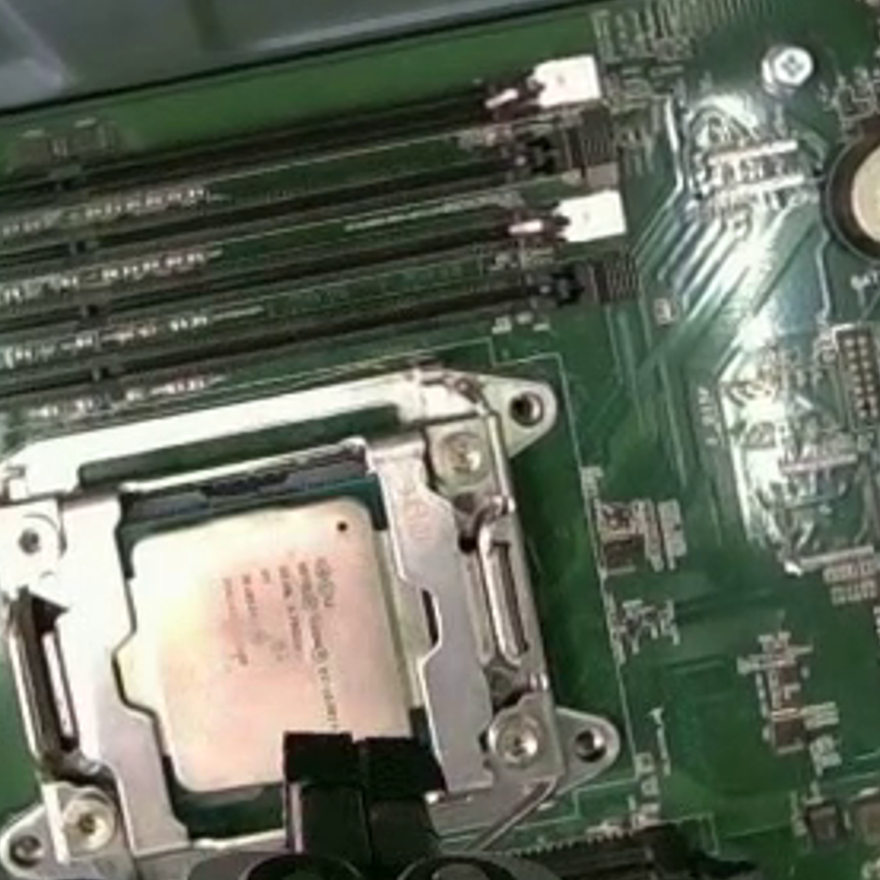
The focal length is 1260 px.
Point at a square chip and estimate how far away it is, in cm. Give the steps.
Pixel: (268, 640)
Edges: (124, 675), (392, 621)
Apparent size = √((392 − 124)² + (675 − 621)²) = 273 px
True size ≈ 4.3 cm
Depth = focal length × true size / apparent size = 1260 × 4.3 / 273 = 19.8 cm
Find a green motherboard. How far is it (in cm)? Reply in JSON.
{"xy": [748, 249], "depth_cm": 20.4}
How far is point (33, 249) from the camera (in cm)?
20.4
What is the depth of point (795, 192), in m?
0.204
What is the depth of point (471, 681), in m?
0.198
